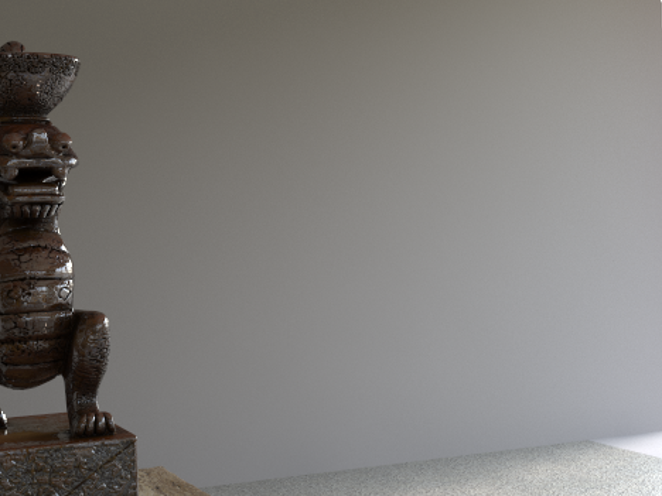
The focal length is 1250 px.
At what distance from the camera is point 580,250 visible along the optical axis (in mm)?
5180

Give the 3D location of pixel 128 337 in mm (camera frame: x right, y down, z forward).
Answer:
(-708, 308, 4437)

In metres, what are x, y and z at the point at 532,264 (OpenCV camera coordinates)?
(0.81, 0.07, 5.09)

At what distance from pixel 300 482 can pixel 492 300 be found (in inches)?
42.3

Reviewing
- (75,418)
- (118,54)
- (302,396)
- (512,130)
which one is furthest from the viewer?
(512,130)

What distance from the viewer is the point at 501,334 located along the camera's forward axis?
503cm

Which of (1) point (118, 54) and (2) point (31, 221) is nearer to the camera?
(2) point (31, 221)

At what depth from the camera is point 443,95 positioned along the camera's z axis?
16.2 ft

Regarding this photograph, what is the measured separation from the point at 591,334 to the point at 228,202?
5.44ft

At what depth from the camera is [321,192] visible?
4.72 meters

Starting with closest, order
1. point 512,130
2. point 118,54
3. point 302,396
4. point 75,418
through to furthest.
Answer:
point 75,418
point 118,54
point 302,396
point 512,130

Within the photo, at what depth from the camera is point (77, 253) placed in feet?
14.3

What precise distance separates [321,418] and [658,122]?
1.95m

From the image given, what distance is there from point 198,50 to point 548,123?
4.95 ft

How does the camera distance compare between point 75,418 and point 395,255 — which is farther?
point 395,255

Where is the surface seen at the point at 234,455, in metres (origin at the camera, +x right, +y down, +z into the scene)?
(-0.35, 0.74, 4.59)

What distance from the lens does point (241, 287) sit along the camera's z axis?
4.60 metres

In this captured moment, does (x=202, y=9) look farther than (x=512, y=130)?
No

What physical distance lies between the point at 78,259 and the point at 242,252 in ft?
1.96

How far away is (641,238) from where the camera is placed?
5297mm

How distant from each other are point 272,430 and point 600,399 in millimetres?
1437

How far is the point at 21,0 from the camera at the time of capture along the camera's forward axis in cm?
428

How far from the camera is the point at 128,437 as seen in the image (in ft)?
3.04
